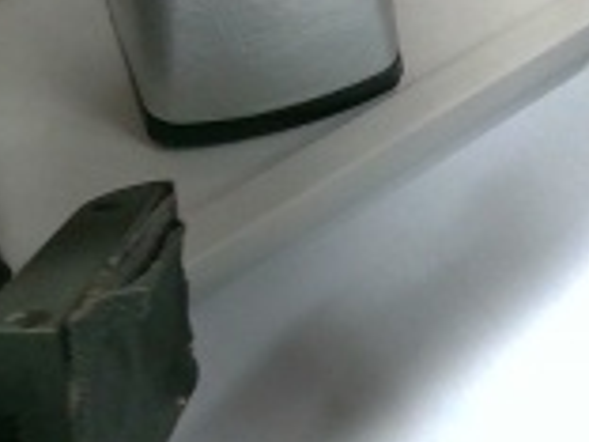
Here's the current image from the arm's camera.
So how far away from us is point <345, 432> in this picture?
14 cm
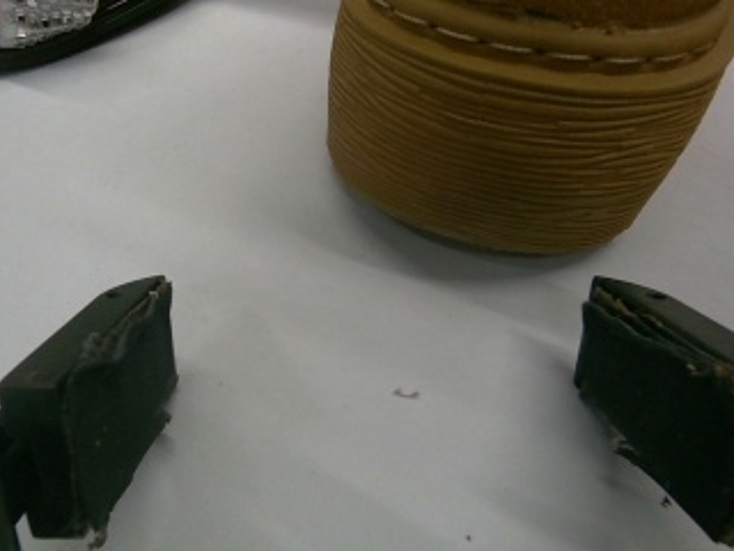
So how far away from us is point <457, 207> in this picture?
11 cm
